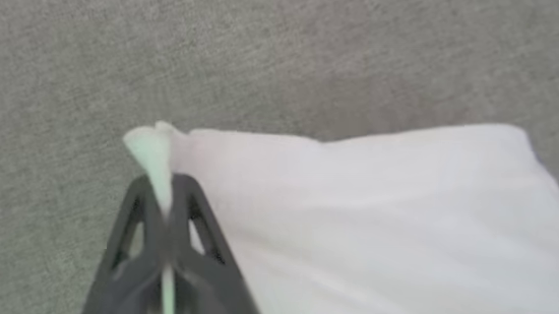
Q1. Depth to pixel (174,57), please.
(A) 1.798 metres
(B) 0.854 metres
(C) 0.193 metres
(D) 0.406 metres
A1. (C) 0.193 metres

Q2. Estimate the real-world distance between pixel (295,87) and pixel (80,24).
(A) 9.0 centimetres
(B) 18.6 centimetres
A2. (A) 9.0 centimetres

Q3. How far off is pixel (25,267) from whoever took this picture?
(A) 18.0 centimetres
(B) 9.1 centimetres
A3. (A) 18.0 centimetres

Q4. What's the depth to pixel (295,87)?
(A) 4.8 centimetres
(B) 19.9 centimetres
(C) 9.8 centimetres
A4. (B) 19.9 centimetres

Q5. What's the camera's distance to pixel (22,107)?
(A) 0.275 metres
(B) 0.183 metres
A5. (B) 0.183 metres

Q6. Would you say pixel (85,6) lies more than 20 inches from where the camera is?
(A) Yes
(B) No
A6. (B) No

